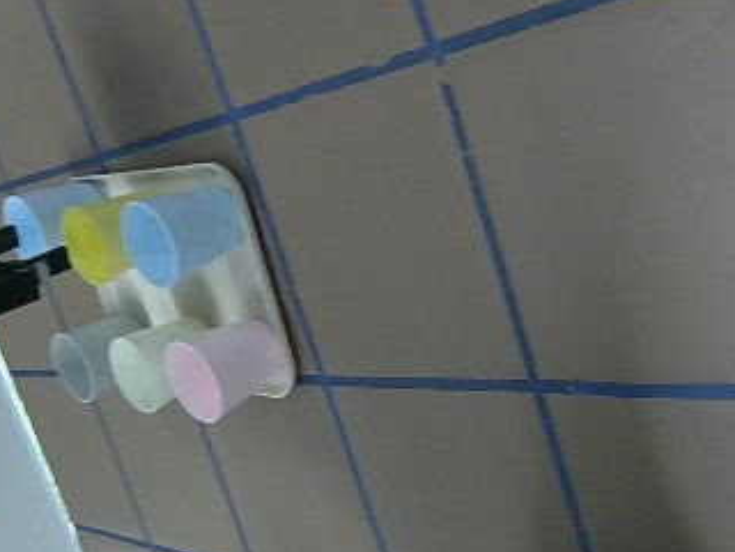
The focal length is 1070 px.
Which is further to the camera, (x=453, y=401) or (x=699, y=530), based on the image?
(x=453, y=401)

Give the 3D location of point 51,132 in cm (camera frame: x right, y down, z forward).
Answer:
(-33.1, -15.1, 111.9)

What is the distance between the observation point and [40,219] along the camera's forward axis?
1034 millimetres

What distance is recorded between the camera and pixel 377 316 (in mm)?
841

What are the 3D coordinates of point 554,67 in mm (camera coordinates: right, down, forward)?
(110, -123, 637)

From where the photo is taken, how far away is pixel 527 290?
28.26 inches

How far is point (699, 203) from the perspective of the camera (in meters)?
0.601

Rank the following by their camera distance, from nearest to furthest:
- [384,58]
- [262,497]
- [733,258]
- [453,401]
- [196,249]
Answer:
[733,258]
[384,58]
[453,401]
[196,249]
[262,497]

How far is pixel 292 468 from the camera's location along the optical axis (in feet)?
3.336

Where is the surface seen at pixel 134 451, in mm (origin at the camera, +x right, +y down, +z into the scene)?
(-278, 210, 1264)

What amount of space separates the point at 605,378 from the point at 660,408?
0.136 feet

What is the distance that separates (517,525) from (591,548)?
6.7 centimetres

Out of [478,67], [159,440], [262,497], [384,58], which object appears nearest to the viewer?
[478,67]

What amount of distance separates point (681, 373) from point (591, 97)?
17.5cm

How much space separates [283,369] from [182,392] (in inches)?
3.69

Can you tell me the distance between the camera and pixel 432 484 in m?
0.869

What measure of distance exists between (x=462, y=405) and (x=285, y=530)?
345 millimetres

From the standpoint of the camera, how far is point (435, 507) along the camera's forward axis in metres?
0.876

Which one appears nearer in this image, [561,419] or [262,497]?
[561,419]

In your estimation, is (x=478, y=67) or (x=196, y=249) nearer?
(x=478, y=67)

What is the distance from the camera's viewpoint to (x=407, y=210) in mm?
773

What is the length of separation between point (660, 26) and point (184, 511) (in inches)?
33.41

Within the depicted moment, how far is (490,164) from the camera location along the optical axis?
0.701m
